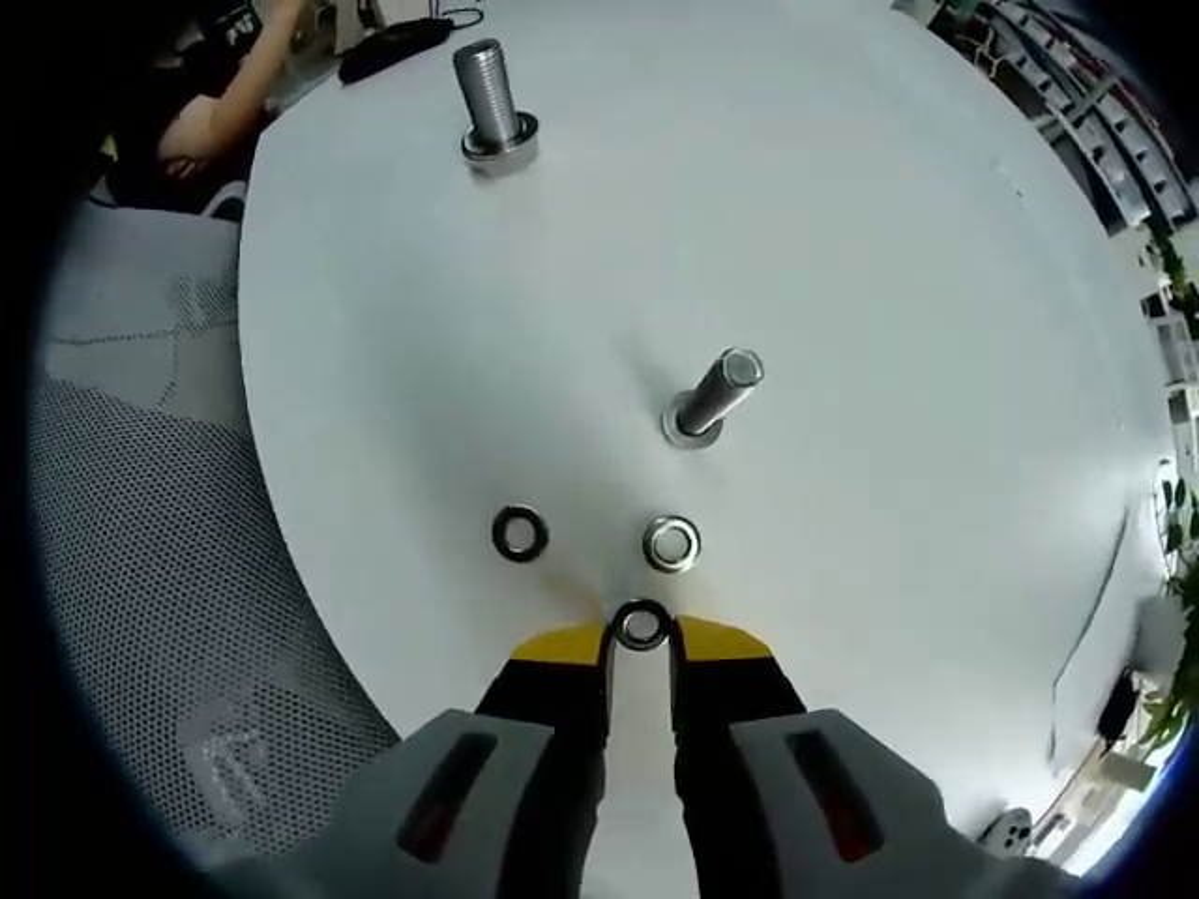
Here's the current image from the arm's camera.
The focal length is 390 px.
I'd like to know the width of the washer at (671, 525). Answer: Roughly 0.020 metres.
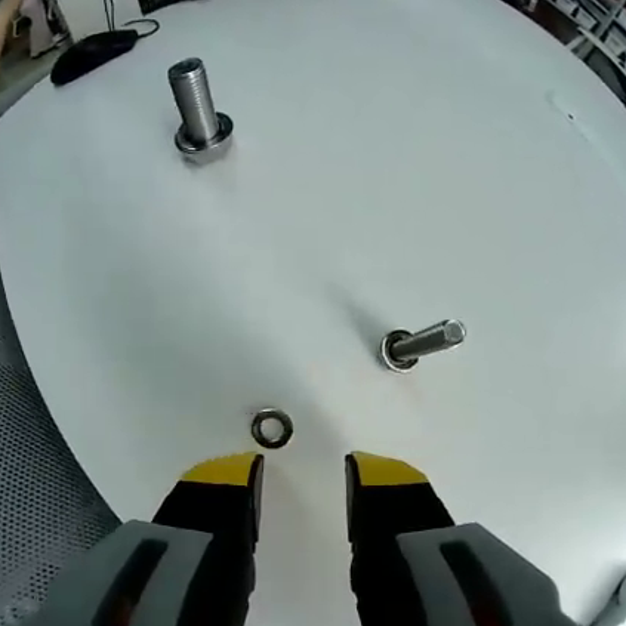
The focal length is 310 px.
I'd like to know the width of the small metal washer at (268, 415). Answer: Roughly 0.020 metres.
